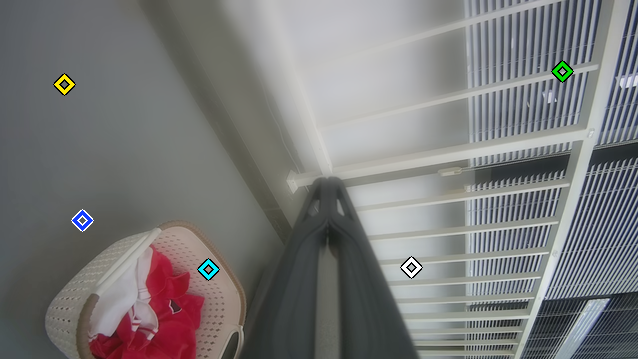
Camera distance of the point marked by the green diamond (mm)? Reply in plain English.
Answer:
It's 616 mm away.
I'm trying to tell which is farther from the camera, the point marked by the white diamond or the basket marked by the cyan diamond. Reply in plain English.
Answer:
Farther: the point marked by the white diamond
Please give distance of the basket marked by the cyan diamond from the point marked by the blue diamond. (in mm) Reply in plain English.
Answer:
I get 229 mm.
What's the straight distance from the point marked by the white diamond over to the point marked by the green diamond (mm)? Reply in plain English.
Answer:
About 1021 mm apart.
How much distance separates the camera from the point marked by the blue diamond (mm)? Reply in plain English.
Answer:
382 mm from the camera.
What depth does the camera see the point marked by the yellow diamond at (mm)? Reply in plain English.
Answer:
Roughly 382 mm.
